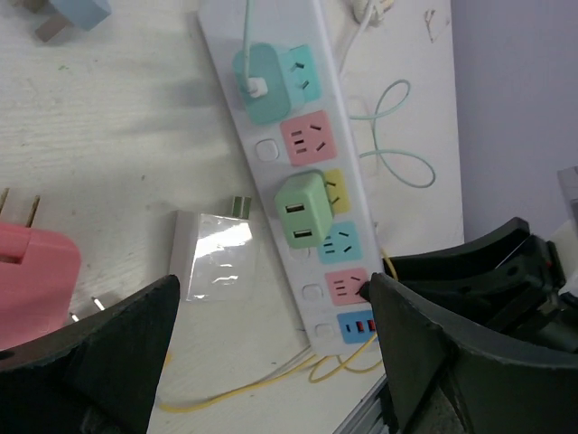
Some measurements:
Measured from the camera, what are the coordinates of the power strip along x right, y down, z forward? Please use centimetres. [1.2, -5.5, 24.3]
From the gripper's fingertips, what is the position of the white plug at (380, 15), in centimetres? Axes: x right, y down, z forward. [10.4, -25.2, 24.1]
